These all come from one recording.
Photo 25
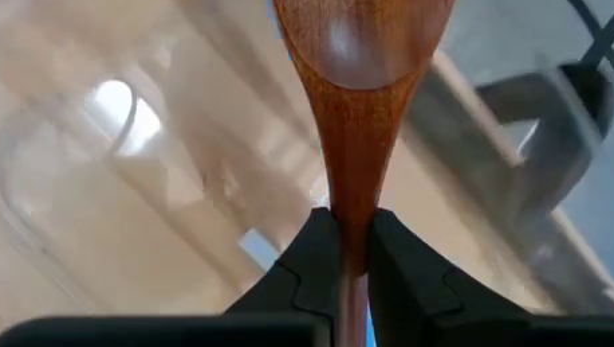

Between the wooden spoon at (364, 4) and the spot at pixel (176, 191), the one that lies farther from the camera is the spot at pixel (176, 191).
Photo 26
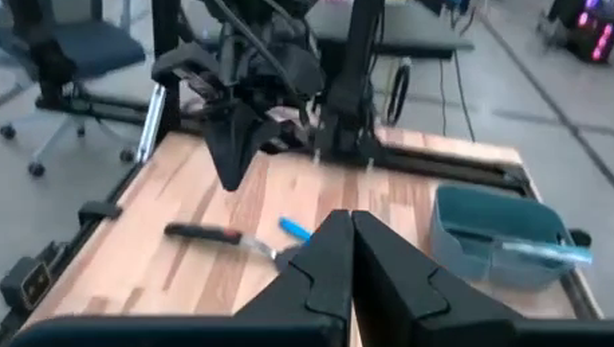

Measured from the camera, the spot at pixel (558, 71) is 417.9 centimeters away.
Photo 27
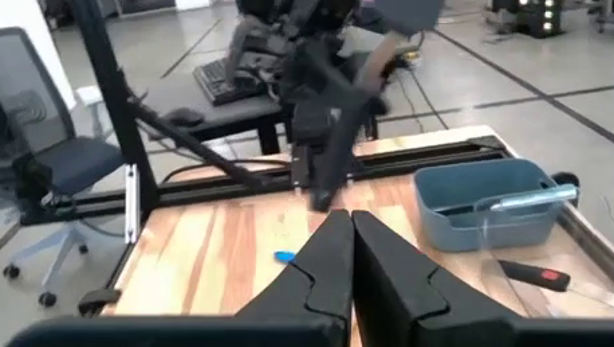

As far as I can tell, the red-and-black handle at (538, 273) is 54.8 centimeters from the camera.
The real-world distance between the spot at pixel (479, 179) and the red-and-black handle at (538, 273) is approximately 22.0 centimeters.
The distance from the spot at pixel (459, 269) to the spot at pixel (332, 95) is 38.9 centimeters.
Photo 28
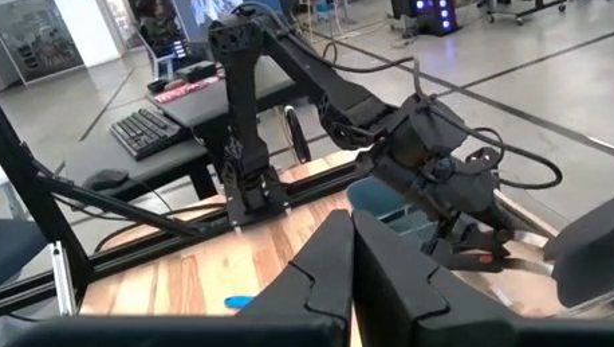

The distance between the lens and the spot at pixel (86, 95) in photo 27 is 202.0 centimeters.
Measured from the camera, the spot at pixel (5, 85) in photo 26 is 258.2 centimeters away.
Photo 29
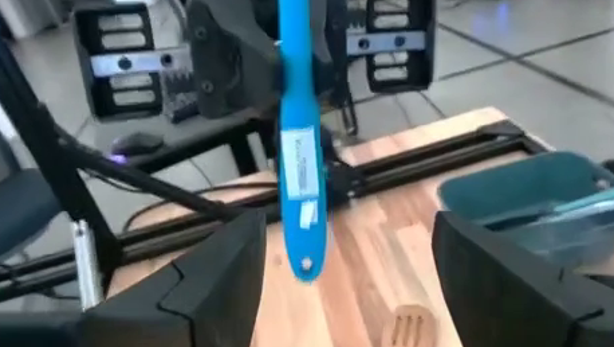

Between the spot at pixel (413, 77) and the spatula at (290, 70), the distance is 11.5 centimeters.
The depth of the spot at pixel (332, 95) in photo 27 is 37.2 centimeters.
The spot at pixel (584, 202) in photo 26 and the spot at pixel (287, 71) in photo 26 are 259.3 centimeters apart.
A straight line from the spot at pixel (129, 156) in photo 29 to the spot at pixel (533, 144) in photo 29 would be 78.8 centimeters long.
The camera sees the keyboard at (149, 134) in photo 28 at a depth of 128.4 centimeters.
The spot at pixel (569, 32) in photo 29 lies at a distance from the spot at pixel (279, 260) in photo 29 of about 363.6 centimeters.
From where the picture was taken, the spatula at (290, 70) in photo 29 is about 15.8 centimeters away.
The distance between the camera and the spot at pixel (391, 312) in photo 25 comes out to 7.5 centimeters.
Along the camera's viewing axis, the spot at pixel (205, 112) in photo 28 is 119.6 centimeters out.
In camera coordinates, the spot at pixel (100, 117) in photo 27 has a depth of 215.2 centimeters.
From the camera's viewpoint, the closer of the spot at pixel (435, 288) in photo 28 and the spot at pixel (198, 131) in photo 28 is the spot at pixel (435, 288) in photo 28.
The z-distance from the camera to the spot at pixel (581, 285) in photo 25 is 23.9 centimeters.
